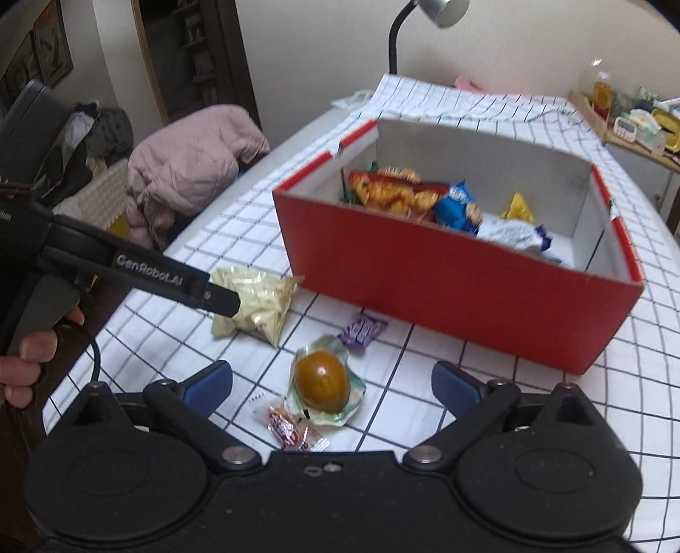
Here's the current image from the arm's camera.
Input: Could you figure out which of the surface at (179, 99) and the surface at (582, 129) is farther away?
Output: the surface at (179, 99)
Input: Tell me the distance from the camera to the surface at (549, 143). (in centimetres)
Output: around 55.2 cm
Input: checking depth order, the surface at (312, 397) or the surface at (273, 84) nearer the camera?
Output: the surface at (312, 397)
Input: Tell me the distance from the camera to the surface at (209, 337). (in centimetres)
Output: around 28.2 cm
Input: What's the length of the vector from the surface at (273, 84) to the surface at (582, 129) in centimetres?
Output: around 115.9 cm
